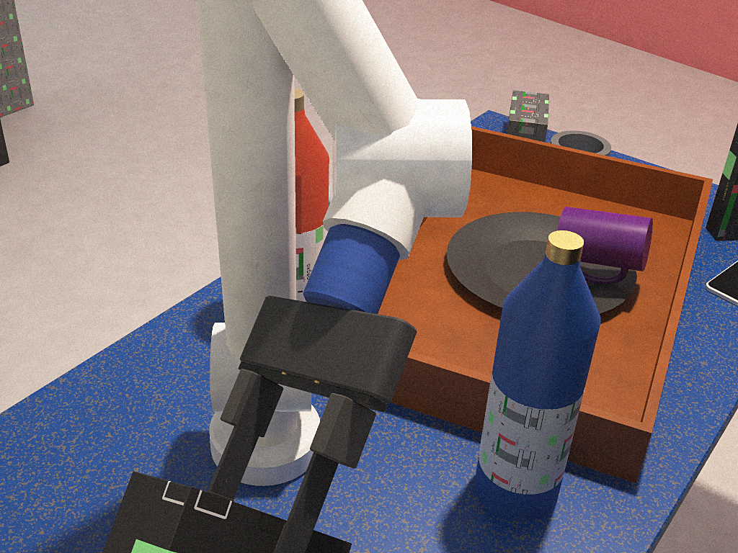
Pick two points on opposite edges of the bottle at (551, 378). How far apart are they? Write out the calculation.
Physical span ≈ 8.4 cm
Edge pixels: (493, 364), (584, 386)
Apparent span = sqrt((584 - 493)^2 + (386 - 364)^2) = 94 px
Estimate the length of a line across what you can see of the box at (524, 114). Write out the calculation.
Physical span ≈ 6.6 cm
Edge pixels: (509, 112), (548, 118)
Apparent span = sqrt((548 - 509)^2 + (118 - 112)^2) = 39 px
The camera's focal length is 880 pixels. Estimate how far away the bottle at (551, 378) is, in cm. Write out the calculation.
Depth = focal length * physical span / apparent span = 880 * 8.4 / 94 = 78.6 cm
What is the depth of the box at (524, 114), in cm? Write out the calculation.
Depth = focal length * physical span / apparent span = 880 * 6.6 / 39 = 148.9 cm
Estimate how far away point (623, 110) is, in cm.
373.4
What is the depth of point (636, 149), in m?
3.44
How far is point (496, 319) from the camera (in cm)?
116.4
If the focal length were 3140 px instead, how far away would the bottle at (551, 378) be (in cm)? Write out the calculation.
Depth = focal length * physical span / apparent span = 3140 * 8.4 / 94 = 280.6 cm
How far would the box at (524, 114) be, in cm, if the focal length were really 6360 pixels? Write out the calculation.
Depth = focal length * physical span / apparent span = 6360 * 6.6 / 39 = 1076.3 cm
